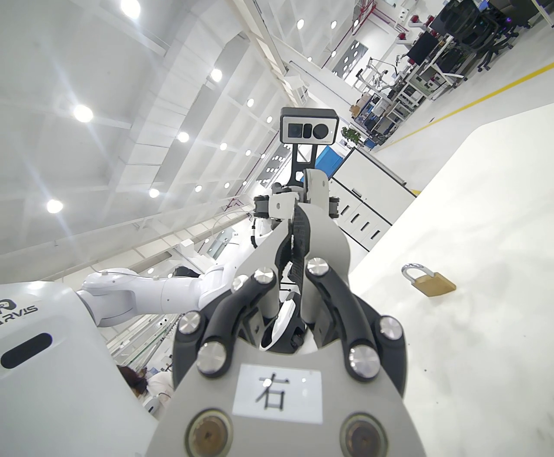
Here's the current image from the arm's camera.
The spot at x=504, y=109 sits 5.9 feet from the camera.
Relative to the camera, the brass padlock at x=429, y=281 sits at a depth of 0.9 feet.
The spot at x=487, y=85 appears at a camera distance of 8.1 feet.
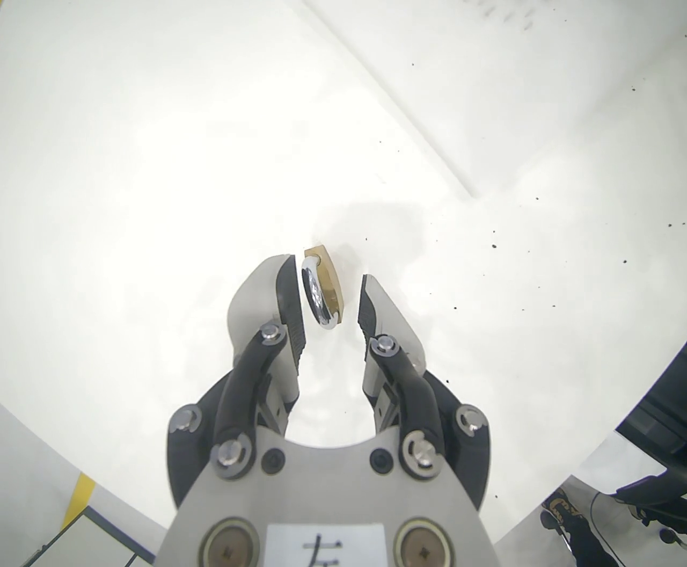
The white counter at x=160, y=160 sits 0.5 feet from the camera.
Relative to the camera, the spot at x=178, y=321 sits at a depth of 0.6 feet.
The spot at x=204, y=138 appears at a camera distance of 0.5 feet.
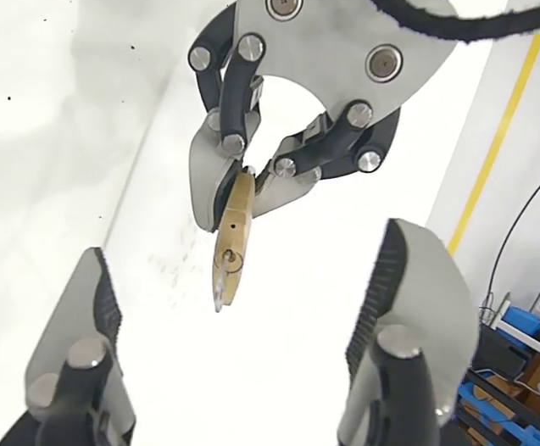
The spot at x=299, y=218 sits 1.4 feet from the camera.
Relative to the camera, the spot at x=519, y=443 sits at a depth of 8.6 feet.
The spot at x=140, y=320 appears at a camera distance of 1.2 feet.
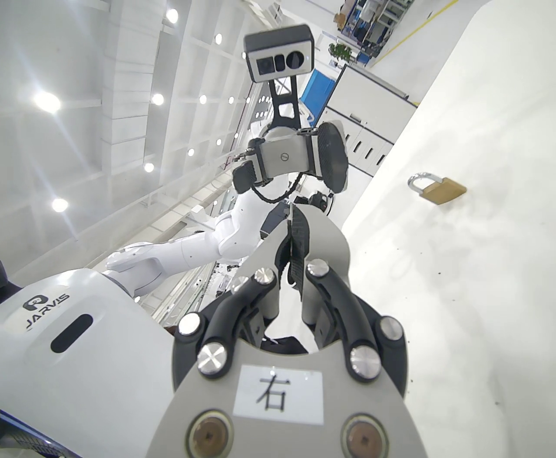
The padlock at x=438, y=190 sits 0.9 feet from the camera.
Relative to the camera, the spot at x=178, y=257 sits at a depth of 1.9 feet.
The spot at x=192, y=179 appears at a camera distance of 19.4 feet.
